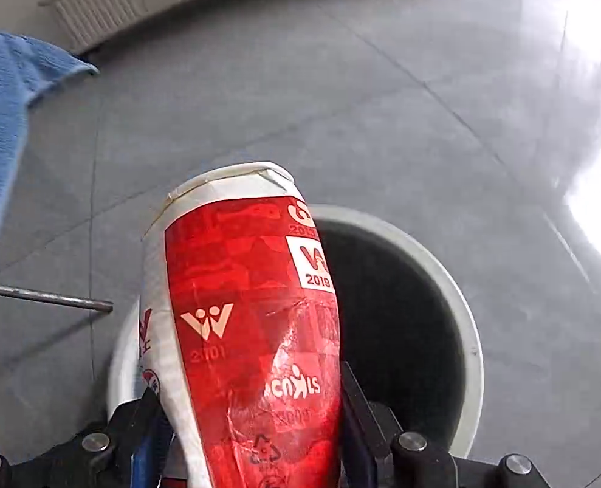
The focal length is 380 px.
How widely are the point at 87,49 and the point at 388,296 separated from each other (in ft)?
4.84

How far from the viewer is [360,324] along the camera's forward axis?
0.32m

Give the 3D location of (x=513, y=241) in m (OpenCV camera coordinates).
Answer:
(0.340, -0.011, 0.525)

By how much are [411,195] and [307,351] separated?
0.55 m

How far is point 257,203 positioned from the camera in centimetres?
11.3

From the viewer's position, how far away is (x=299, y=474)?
0.266 ft

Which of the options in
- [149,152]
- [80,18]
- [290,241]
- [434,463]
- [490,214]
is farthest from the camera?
[80,18]

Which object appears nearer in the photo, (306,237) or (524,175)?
(306,237)

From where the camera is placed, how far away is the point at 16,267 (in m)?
0.71

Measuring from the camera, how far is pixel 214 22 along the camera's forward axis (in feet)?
3.98

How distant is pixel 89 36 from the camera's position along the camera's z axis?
1.10m

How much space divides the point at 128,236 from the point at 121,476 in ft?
2.25

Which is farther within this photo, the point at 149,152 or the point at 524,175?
the point at 149,152

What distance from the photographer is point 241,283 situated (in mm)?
97

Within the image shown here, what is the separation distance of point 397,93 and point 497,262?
0.44m

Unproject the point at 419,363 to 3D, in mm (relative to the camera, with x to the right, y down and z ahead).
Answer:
(93, 88, 266)

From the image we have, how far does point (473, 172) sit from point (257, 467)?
64.8 centimetres

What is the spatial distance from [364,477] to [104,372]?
0.58m

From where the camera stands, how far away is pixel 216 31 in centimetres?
115.5

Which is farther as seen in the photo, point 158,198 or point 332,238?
point 158,198

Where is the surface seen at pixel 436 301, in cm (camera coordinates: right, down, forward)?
(9.0, 3.6, 23.3)

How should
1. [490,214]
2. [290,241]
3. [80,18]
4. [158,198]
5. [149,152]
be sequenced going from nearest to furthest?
[290,241]
[490,214]
[158,198]
[149,152]
[80,18]

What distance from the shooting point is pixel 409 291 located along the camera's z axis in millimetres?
260
